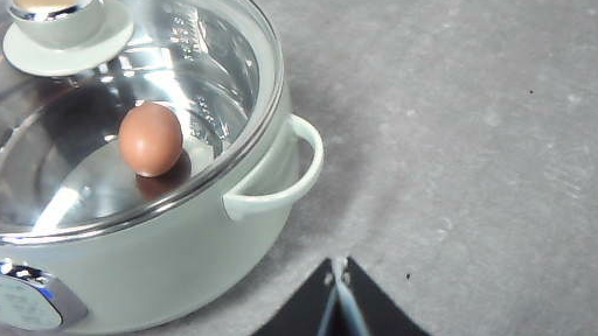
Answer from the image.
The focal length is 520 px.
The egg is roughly 4.4 centimeters across.
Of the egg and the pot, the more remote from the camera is the egg.
